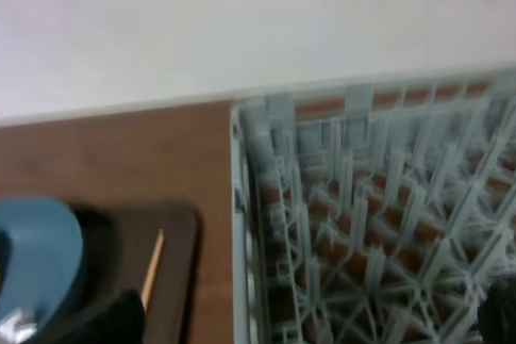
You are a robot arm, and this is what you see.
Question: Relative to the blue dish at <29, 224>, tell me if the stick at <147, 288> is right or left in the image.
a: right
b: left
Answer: a: right

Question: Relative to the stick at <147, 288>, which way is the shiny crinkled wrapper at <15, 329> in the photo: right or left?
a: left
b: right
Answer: a: left

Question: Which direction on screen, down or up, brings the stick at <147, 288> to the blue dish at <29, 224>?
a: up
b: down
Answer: a: up

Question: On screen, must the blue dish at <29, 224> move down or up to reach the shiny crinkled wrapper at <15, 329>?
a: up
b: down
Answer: b: down

